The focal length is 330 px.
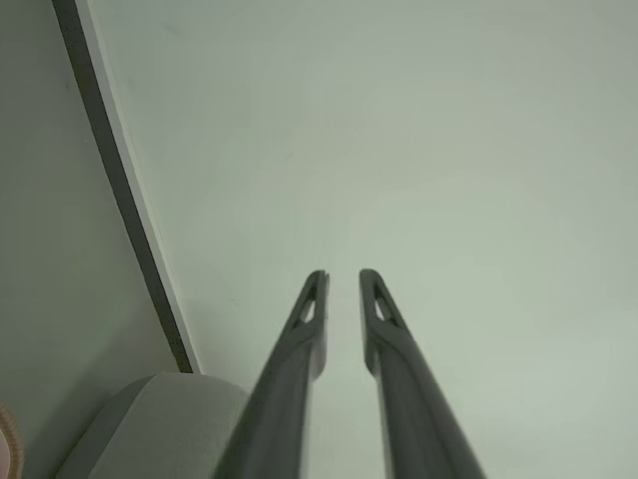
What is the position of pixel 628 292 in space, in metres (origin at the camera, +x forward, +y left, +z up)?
(0.691, -0.719, -0.122)

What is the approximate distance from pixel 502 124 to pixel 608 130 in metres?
0.193

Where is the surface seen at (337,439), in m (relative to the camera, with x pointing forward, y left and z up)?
(1.088, -0.064, -0.693)

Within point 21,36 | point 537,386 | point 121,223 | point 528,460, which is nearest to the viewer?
point 21,36

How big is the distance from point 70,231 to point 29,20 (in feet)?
1.105

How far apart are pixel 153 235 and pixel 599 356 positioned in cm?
116.2

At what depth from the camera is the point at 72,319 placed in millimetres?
601

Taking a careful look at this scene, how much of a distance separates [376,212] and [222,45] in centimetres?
40.3

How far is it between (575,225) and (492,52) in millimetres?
390

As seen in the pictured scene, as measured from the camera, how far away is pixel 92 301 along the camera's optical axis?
65.0 cm

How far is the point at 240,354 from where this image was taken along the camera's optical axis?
3.034 ft

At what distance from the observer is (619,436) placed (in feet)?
3.082

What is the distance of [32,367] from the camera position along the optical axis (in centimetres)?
52.1

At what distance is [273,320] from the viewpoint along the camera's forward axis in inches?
33.28

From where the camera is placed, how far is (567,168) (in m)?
0.585

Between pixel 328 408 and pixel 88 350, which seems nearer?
pixel 88 350

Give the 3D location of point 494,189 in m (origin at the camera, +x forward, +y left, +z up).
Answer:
(0.621, -0.345, 0.098)

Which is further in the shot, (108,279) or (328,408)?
(328,408)

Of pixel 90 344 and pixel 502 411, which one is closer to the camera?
pixel 90 344

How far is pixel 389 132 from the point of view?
59.2 centimetres

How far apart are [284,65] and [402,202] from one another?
0.329m

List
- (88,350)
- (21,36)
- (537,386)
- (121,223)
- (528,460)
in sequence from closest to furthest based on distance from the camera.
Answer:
(21,36)
(88,350)
(121,223)
(537,386)
(528,460)

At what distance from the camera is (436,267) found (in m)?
0.720
